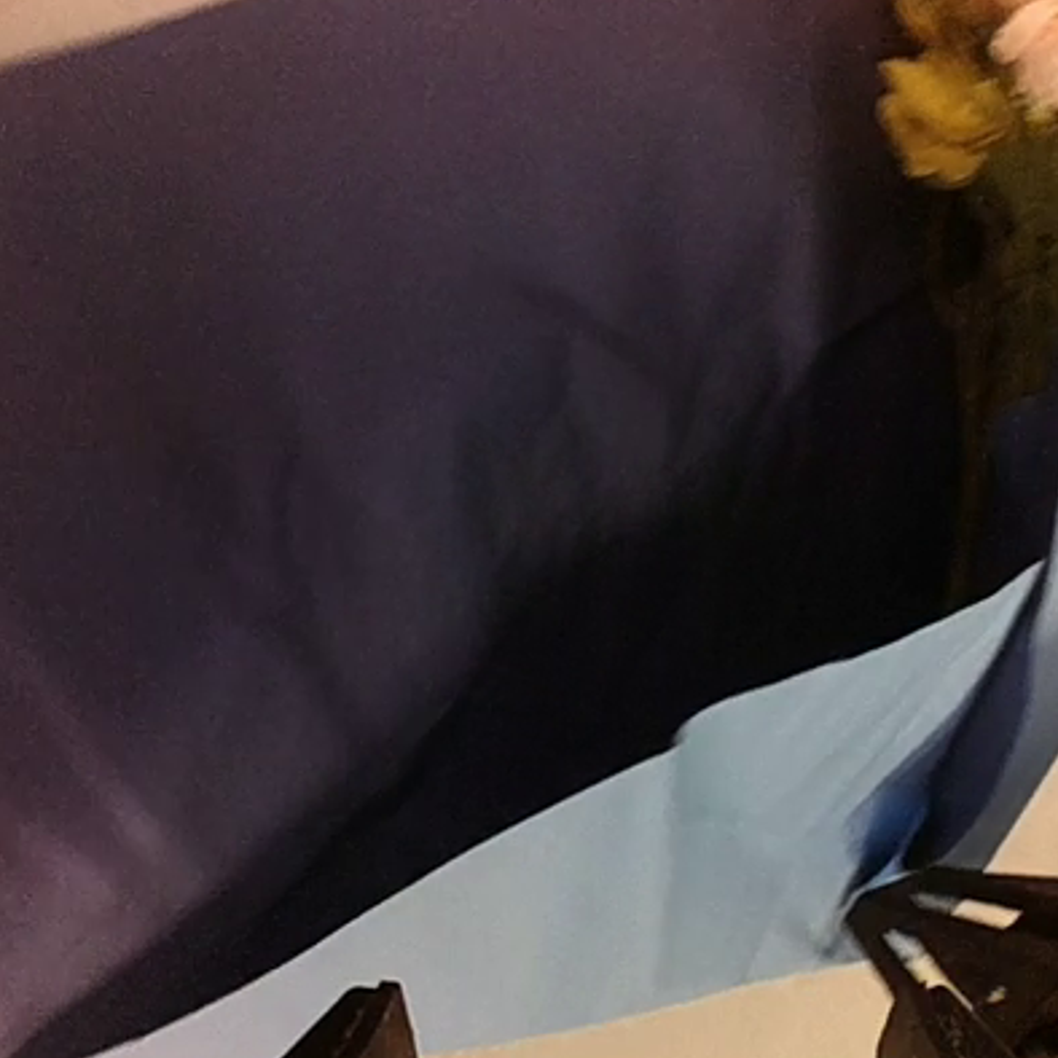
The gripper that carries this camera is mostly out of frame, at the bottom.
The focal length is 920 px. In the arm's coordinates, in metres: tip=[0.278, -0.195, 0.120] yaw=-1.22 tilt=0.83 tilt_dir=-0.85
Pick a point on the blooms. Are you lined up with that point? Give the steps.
Blooms: pixel (1045, 49)
Spot straight below the gripper: (260, 749)
Gap right in the image ≈ 0.207 m
Gap up in the image ≈ 0.181 m
Image right, in the arm's axes = (cos(yaw), sin(yaw)) = (cos(-1.22), sin(-1.22)) = (0.344, -0.939)
Image up, in the arm's axes = (-sin(yaw), cos(yaw)) = (0.939, 0.344)
Move = gap right · image right + gap up · image up = 0.207 · (0.344, -0.939) + 0.181 · (0.939, 0.344) = (0.241, -0.132) m
Target = tip + move = (0.278, -0.195) + (0.241, -0.132) = (0.519, -0.327) m
Distance to move = √(0.241² + (-0.132)²) = 0.275 m
Lined up (within 0.02 m)? 0.275 ≥ 0.02, so no
